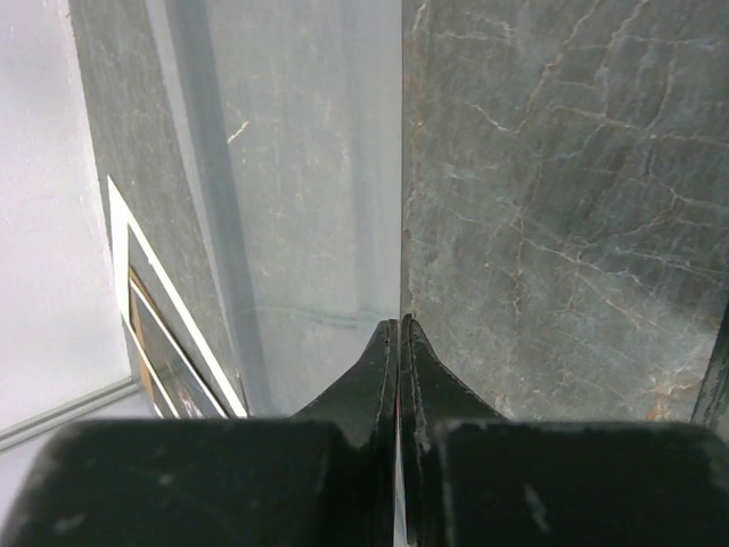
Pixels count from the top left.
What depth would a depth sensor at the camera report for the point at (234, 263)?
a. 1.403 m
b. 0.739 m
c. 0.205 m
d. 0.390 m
d.
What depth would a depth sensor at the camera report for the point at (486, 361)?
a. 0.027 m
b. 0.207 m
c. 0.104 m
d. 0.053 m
b.
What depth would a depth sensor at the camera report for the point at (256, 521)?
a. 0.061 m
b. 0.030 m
b.
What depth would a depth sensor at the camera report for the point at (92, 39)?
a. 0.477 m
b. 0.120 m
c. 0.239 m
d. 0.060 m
a.
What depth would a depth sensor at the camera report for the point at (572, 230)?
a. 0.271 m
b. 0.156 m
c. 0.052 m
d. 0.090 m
b.
